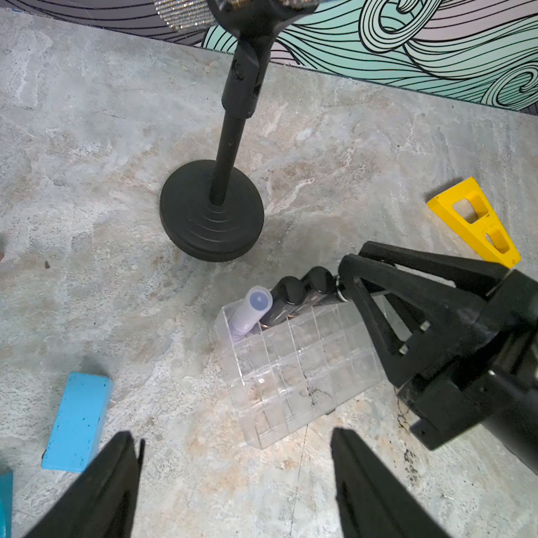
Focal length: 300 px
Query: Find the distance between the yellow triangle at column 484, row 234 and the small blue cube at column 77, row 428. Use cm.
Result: 50.9 cm.
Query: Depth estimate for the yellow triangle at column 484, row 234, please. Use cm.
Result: 40.6 cm.
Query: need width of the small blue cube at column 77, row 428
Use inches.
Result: 1.2 in.
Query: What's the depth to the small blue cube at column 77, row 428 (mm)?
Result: 206 mm.
